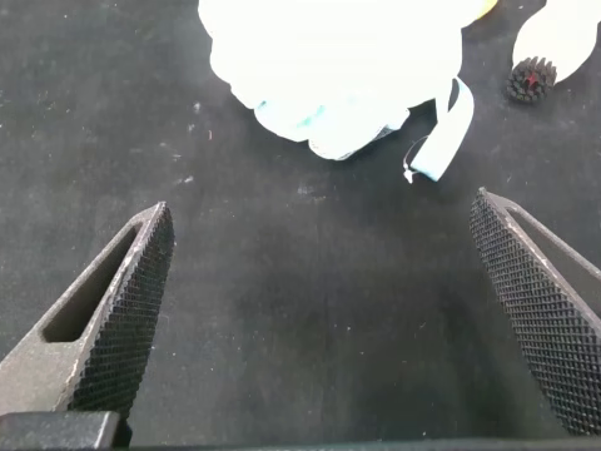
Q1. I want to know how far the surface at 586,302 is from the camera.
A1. About 3.4 in.

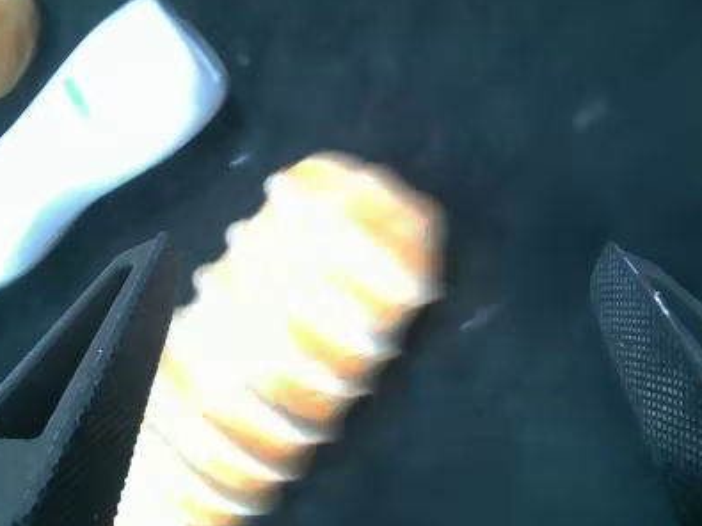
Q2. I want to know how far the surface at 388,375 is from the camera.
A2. About 7.5 in.

